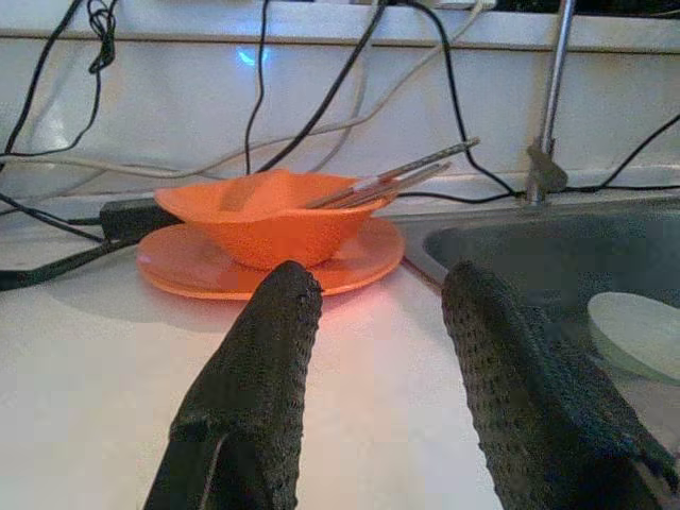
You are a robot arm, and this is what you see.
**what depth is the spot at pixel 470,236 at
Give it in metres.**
0.508 m.

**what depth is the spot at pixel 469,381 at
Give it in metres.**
0.088 m.

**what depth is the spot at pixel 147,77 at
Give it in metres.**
0.452 m.

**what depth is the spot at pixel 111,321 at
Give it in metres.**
0.277 m.

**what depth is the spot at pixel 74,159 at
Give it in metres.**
0.450 m.

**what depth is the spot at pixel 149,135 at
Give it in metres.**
0.472 m.

